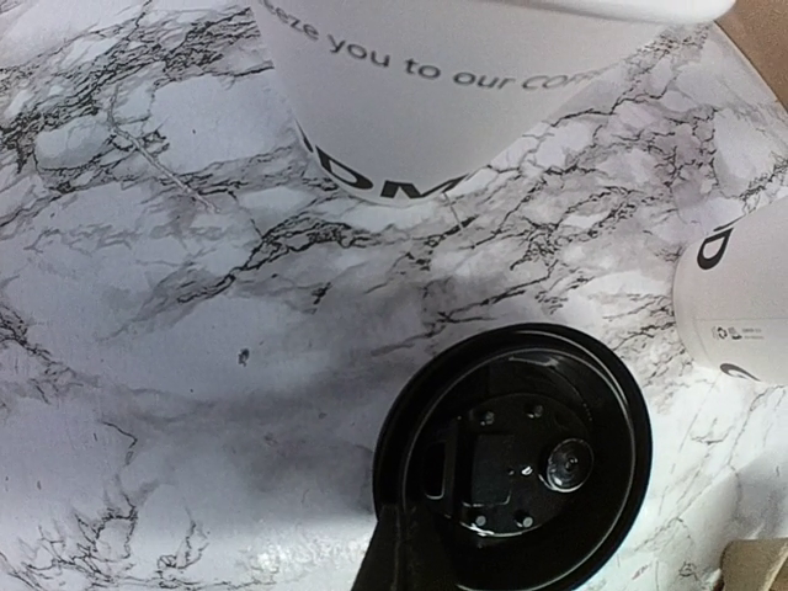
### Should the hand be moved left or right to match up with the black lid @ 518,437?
Right.

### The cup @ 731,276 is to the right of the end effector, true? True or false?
True.

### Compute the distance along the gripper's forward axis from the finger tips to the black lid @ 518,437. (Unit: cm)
2.5 cm.

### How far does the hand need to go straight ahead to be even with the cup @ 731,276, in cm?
4.6 cm.

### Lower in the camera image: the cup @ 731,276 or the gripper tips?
The gripper tips.

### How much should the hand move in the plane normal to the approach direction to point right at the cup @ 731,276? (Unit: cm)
Right by 11.5 cm, then up by 4.8 cm.

